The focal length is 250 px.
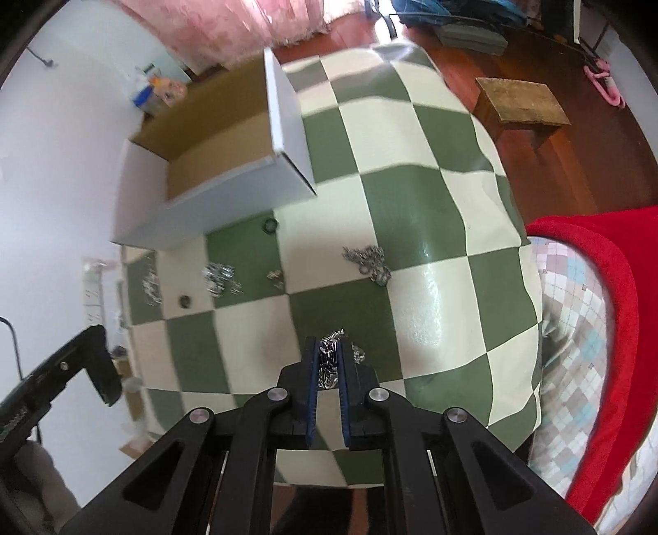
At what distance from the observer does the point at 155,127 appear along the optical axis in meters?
0.18

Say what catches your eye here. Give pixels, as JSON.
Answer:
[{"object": "shiny silver chain bracelet", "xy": [329, 364]}]

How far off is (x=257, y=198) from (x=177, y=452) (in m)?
0.16

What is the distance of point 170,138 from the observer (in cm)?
20.6

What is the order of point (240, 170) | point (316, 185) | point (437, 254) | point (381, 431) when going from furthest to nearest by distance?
point (316, 185) > point (437, 254) > point (240, 170) > point (381, 431)

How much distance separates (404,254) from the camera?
0.18 meters

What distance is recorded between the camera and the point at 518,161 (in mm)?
563

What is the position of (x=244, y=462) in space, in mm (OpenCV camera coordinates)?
(-19, 43, 46)

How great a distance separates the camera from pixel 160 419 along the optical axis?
0.779ft

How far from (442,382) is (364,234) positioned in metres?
0.13

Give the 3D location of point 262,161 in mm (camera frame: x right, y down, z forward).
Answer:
(-36, -66, 128)

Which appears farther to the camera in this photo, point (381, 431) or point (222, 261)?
point (222, 261)

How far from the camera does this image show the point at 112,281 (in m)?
0.27

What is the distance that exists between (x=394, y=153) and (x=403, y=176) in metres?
0.02

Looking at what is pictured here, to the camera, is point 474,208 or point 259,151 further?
point 259,151

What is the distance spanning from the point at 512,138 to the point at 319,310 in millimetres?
868

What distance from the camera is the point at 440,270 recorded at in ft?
0.57

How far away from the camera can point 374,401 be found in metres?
0.07
